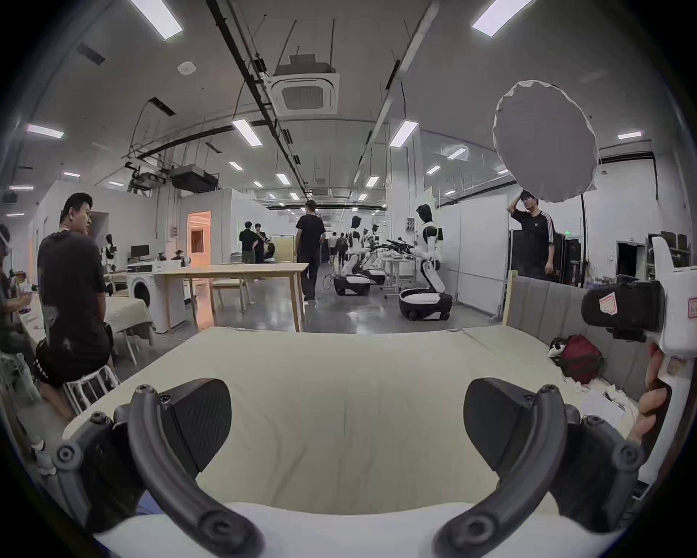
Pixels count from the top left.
The distance from the camera to point (506,259) is 7.3 ft.
Point (206,255) appears at a camera distance of 19.9 ft.
As the crow flies, point (392,324) to point (460,145) is 23.6 ft.
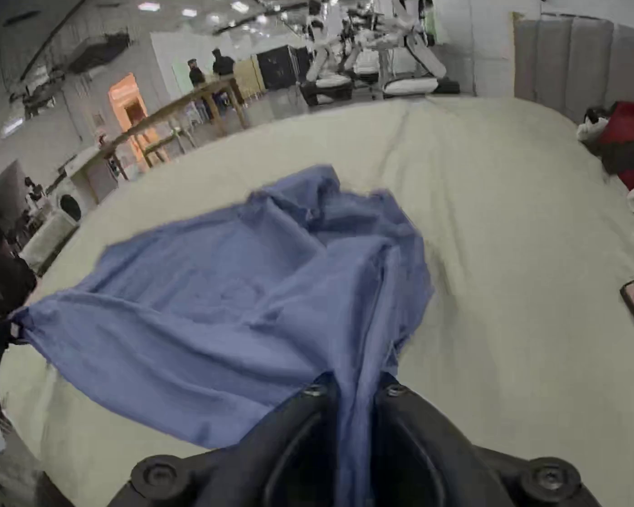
The distance from the camera to point (359,225) is 0.9 ft.
Point (439,385) appears at a camera distance of 0.5 ft.
As the crow flies, point (355,138) to point (531,122) is 1.6 ft.
